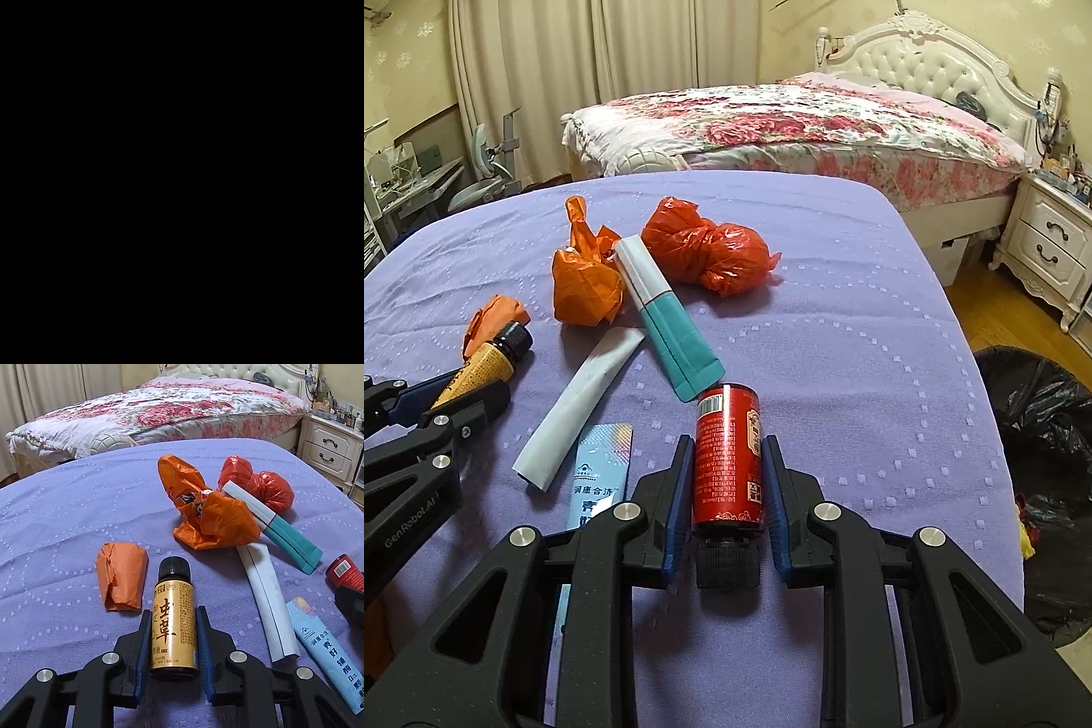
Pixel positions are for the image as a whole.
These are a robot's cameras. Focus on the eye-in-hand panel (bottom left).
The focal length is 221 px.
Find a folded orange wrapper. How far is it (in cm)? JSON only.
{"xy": [122, 577], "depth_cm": 13.7}
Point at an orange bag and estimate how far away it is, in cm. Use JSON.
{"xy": [206, 515], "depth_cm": 13.7}
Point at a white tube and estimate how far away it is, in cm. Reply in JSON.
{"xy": [267, 600], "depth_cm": 12.0}
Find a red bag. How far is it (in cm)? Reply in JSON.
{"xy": [260, 486], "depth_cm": 17.7}
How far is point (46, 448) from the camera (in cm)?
57.3
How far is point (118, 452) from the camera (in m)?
0.32
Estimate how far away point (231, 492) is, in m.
0.16
